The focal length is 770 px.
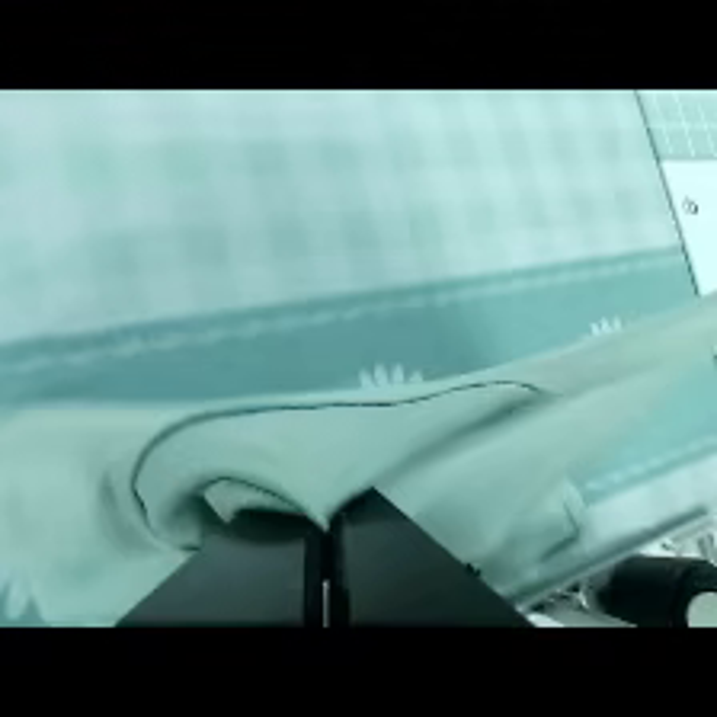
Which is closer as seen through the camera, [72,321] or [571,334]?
[72,321]

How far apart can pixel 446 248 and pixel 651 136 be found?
14.74 inches

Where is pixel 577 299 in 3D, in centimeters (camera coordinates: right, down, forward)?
(25.9, -7.6, 81.6)

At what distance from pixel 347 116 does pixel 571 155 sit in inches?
11.34

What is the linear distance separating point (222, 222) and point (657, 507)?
1.774ft

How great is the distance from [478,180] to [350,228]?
0.562ft

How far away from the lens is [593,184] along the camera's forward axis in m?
0.866

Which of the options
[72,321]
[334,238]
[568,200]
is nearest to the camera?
[72,321]

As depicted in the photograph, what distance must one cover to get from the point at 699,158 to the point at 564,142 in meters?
0.235

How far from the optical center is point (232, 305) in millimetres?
625

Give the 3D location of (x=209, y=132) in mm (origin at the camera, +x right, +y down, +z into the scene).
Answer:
(-105, -201, 649)

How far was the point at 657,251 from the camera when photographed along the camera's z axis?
89.6cm

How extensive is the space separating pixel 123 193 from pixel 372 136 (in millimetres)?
254

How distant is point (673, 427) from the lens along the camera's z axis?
2.793 ft

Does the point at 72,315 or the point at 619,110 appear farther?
the point at 619,110

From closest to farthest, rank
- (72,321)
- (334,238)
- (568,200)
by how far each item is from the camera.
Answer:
(72,321)
(334,238)
(568,200)

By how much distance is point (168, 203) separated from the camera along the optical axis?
61.7 cm

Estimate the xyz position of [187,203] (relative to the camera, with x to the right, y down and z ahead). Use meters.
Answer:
(-0.119, -0.136, 0.625)

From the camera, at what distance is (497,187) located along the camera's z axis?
794 mm

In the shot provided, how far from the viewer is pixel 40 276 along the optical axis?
0.556 meters

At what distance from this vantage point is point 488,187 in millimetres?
788

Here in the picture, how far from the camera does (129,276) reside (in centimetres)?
58.9
